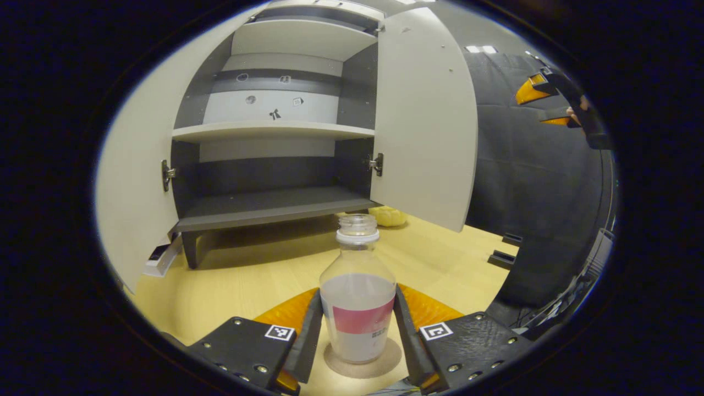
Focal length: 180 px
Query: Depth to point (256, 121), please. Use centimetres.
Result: 27.3 centimetres
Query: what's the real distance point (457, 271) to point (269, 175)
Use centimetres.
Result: 62.6 centimetres
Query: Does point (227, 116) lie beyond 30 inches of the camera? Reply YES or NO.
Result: NO
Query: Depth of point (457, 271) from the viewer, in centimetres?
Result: 29.2 centimetres
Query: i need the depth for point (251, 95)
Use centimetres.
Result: 44.0 centimetres
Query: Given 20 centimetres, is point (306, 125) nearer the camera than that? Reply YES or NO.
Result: NO
